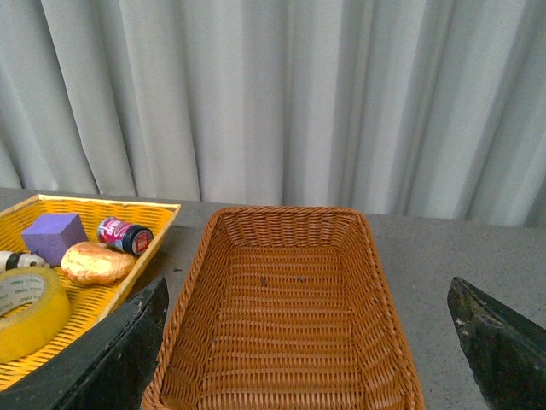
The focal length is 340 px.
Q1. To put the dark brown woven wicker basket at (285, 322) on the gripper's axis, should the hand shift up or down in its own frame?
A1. down

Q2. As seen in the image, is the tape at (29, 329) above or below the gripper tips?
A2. below

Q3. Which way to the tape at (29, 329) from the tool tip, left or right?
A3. left

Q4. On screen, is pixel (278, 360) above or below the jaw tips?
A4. below

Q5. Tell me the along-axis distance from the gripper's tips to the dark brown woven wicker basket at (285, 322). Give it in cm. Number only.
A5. 21.2

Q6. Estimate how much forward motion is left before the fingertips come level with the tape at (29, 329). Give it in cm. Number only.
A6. 17.8

